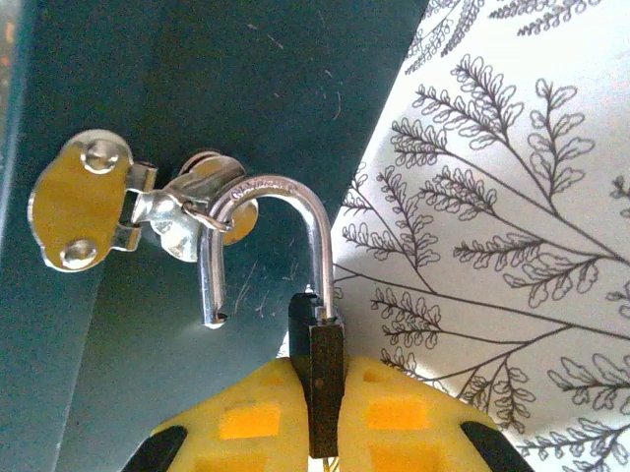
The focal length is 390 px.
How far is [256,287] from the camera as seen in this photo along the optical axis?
0.336 feet

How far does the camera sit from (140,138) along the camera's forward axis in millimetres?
62

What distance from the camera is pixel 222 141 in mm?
75

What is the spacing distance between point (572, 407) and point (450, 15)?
8.6 centimetres

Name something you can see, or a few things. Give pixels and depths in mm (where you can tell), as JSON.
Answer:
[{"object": "metal hasp", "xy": [90, 202]}, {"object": "tiny padlock", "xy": [325, 367], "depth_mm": 86}, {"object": "silvery shackle", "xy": [296, 197], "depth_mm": 81}]

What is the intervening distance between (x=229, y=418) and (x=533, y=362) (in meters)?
0.06

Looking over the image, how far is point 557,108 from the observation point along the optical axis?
73 mm

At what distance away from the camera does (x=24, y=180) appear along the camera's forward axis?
5.2 centimetres

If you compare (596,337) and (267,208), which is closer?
(596,337)

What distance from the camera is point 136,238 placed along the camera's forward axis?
0.224 ft

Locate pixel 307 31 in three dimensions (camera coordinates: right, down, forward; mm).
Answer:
(-2, -40, 75)

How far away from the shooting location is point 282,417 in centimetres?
6.7

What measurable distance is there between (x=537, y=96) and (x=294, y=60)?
0.160 ft

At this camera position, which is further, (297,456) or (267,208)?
(267,208)

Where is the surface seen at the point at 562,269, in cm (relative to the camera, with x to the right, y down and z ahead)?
(4.6, 0.6, 7.2)

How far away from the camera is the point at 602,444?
6.8 centimetres
